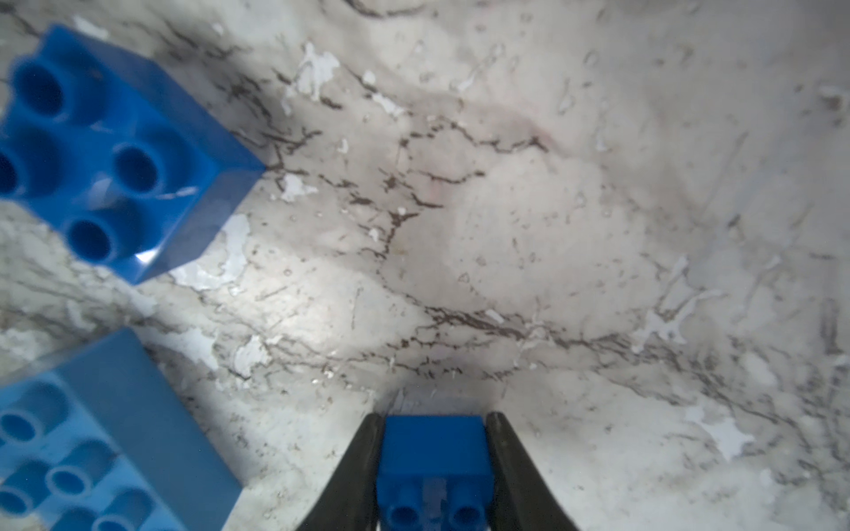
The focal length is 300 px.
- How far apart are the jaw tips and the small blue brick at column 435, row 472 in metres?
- 0.017 meters
